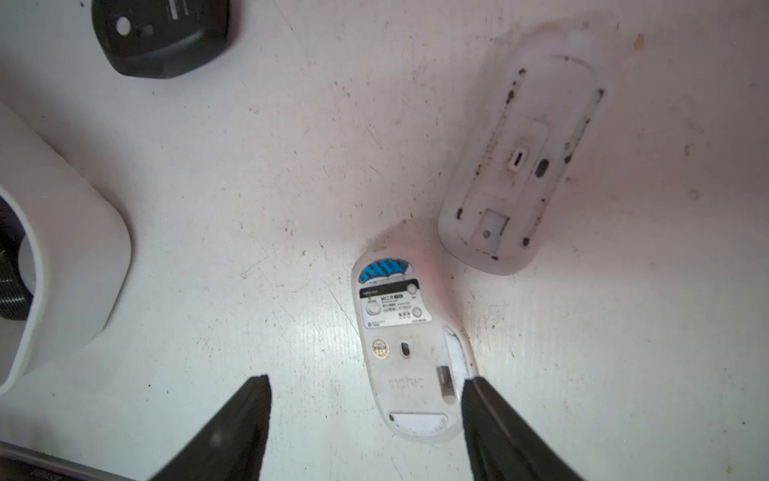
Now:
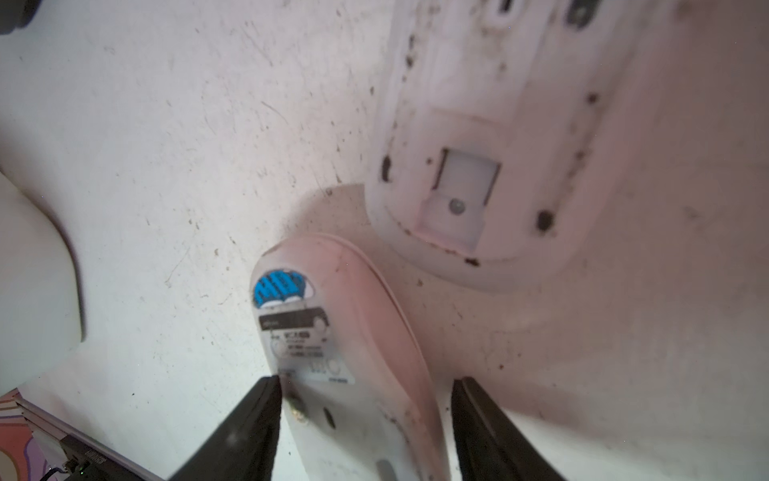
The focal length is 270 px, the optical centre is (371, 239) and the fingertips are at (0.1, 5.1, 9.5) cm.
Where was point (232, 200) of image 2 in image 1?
[329, 218]
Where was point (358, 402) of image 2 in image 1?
[431, 331]
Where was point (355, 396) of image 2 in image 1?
[430, 328]
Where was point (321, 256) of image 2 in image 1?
[415, 252]
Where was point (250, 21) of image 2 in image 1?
[372, 124]
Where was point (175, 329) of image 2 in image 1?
[235, 315]
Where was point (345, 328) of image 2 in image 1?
[428, 290]
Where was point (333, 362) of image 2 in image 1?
[417, 310]
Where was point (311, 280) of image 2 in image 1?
[411, 264]
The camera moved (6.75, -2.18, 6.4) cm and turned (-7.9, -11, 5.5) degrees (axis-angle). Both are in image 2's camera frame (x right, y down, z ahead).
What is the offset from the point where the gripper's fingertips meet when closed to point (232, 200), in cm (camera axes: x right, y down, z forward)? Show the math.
Match in image 1: (329, 218)
Lens distortion: small
Corrected for the turn = (329, 218) rotated by (7.9, 11, -5.5) degrees = (377, 182)
Disparity in x = 377 − 232 = 145 px
Pixels from centre = 377 − 371 = 6 px
Depth = (focal length × move right − pixels from centre × move ahead) / disparity = (270 × 6.75 − 6 × 6.4) / 145 = (1822.5 − 38.4) / 145 = 1784.1 / 145 = 12.3 cm
Right of the camera = (x − centre x) × depth / focal length = (232 − 371) × 12.3 / 270 = -6.3 cm
Down from the camera = (y − centre y) × depth / focal length = (200 − 239) × 12.3 / 270 = -1.8 cm
From the fingertips = (right, down, depth) − fingertips = (-6.3, -1.8, 12.3) − (0.1, 5.1, 9.5) = (-6.4, -6.9, 2.8) cm
Is that point where the fingertips would close? no
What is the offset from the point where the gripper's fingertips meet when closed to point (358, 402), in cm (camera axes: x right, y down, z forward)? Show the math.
Match in image 1: (431, 331)
Lens distortion: small
Corrected for the turn = (431, 331) rotated by (7.9, 11, -5.5) degrees = (492, 287)
Disparity in x = 492 − 358 = 134 px
Pixels from centre = 492 − 371 = 121 px
Depth = (focal length × move right − pixels from centre × move ahead) / disparity = (270 × 6.75 − 121 × 6.4) / 134 = (1822.5 − 774.4) / 134 = 1048.1 / 134 = 7.8 cm
Right of the camera ≈ -0.4 cm
Down from the camera ≈ 4.4 cm
From the fingertips = (right, down, depth) − fingertips = (-0.4, 4.4, 7.8) − (0.1, 5.1, 9.5) = (-0.5, -0.7, -1.7) cm
Is that point where the fingertips would close? maybe
